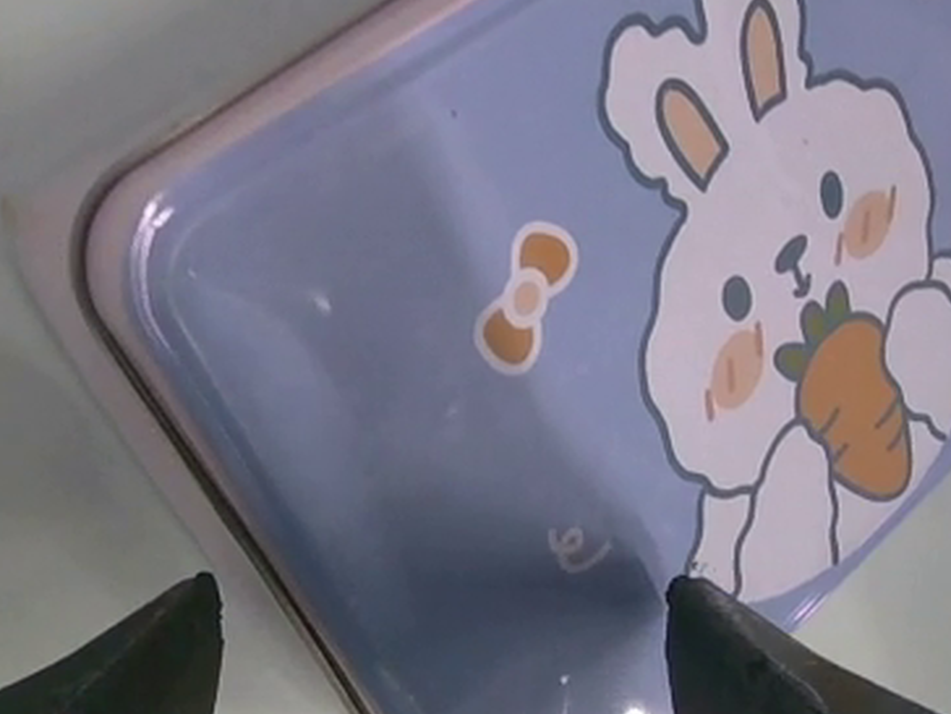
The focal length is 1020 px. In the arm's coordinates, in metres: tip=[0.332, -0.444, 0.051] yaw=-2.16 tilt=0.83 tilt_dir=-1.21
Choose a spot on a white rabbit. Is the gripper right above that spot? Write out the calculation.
White rabbit: pixel (816, 346)
Spot straight below the gripper: (437, 594)
Error right in the image ≈ 0.062 m
Error up in the image ≈ 0.034 m
Image right, in the arm's axes = (cos(yaw), sin(yaw)) = (cos(-2.16), sin(-2.16)) = (-0.556, -0.831)
Image up, in the arm's axes = (-sin(yaw), cos(yaw)) = (0.831, -0.556)
Move = error right × image right + error up × image up = 0.062 × (-0.556, -0.831) + 0.034 × (0.831, -0.556) = (-0.006, -0.070) m
New position = tip + move = (0.332, -0.444) + (-0.006, -0.070) = (0.326, -0.514) m
Distance to move = √((-0.006)² + (-0.070)²) = 0.070 m
Lined up (within 0.02 m)? 0.070 ≥ 0.02, so no
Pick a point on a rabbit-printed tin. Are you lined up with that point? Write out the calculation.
Rabbit-printed tin: pixel (641, 257)
Spot straight below the gripper: (437, 594)
Error right in the image ≈ 0.025 m
Error up in the image ≈ 0.048 m
Image right, in the arm's axes = (cos(yaw), sin(yaw)) = (cos(-2.16), sin(-2.16)) = (-0.556, -0.831)
Image up, in the arm's axes = (-sin(yaw), cos(yaw)) = (0.831, -0.556)
Move = error right × image right + error up × image up = 0.025 × (-0.556, -0.831) + 0.048 × (0.831, -0.556) = (0.026, -0.047) m
New position = tip + move = (0.332, -0.444) + (0.026, -0.047) = (0.358, -0.491) m
Distance to move = √(0.026² + (-0.047)²) = 0.054 m
Lined up (within 0.02 m)? 0.054 ≥ 0.02, so no
